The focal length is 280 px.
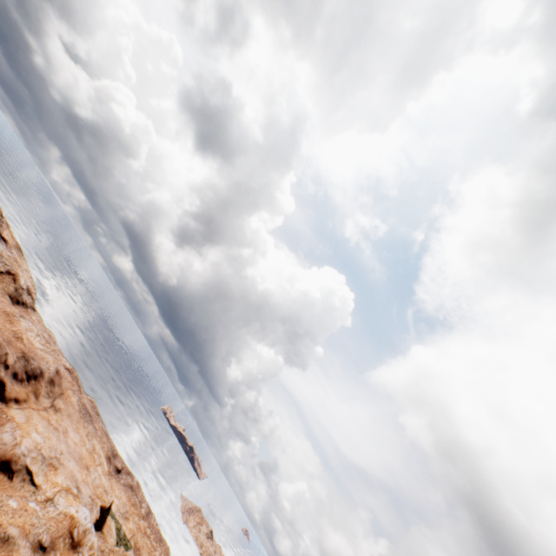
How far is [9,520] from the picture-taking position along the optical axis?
52.4ft

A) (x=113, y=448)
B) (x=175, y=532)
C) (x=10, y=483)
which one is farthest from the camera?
(x=175, y=532)

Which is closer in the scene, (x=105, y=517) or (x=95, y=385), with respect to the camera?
(x=105, y=517)

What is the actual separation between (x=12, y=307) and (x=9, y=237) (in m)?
12.4

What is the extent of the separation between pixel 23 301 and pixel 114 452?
25.0m

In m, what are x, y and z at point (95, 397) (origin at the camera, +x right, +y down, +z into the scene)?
(-47.86, 31.26, 72.75)

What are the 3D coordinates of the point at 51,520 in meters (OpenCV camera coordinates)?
(-15.26, 16.38, 18.75)

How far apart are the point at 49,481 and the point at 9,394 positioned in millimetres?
7349

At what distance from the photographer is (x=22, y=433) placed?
20578 millimetres

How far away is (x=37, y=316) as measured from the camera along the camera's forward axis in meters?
33.7

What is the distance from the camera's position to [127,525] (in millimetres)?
35281

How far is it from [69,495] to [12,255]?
82.3 feet

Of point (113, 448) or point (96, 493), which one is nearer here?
point (96, 493)

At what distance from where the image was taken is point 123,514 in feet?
117

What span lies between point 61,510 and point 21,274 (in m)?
24.5

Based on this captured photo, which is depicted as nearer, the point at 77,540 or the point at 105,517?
the point at 77,540

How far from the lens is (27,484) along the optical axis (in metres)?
19.5

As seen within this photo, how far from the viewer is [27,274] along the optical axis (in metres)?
33.0

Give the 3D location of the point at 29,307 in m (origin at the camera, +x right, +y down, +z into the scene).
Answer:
(-28.55, 3.35, 32.00)

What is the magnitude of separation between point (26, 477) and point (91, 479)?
9647mm

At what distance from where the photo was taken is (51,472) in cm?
2177

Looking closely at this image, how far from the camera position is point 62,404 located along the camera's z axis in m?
28.2

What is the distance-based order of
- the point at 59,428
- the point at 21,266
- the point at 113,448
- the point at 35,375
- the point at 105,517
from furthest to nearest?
the point at 113,448 → the point at 21,266 → the point at 105,517 → the point at 59,428 → the point at 35,375
